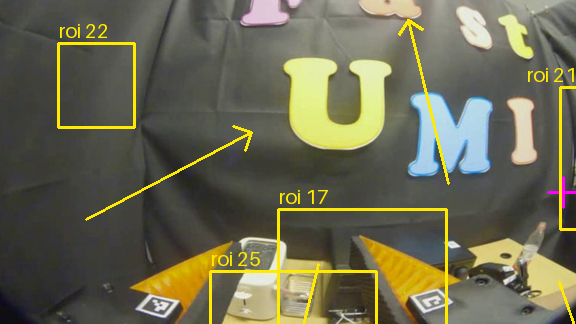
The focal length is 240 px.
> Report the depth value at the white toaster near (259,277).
Somewhere near 0.453 meters.
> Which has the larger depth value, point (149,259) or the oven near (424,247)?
Point (149,259) is farther.
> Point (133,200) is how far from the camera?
It's roughly 0.690 meters from the lens.
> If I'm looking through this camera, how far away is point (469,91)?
I'd say 0.696 meters.
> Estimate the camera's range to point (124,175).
Somewhere near 0.645 meters.
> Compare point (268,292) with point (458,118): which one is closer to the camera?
The closer one is point (268,292).
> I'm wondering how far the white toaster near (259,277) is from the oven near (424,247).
They're about 0.395 meters apart.
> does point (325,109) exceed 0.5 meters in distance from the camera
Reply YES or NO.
YES
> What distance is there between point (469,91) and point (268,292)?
roughly 0.991 meters
